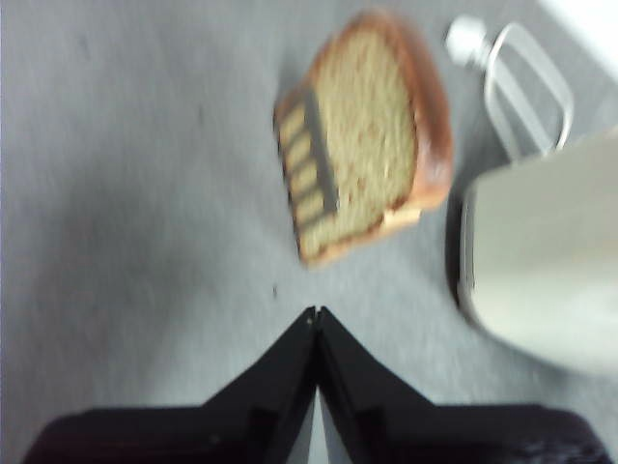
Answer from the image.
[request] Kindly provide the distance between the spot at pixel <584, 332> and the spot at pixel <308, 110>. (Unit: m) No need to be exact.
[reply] 0.26 meters
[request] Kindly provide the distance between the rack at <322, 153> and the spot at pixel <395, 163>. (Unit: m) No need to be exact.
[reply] 0.06 meters
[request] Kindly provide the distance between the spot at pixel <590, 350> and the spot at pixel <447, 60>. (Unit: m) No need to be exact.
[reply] 0.32 meters
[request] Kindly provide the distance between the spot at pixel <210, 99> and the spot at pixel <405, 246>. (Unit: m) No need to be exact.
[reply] 0.19 meters
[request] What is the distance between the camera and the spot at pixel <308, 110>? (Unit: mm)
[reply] 273 millimeters
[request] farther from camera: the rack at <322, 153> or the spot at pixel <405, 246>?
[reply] the spot at pixel <405, 246>
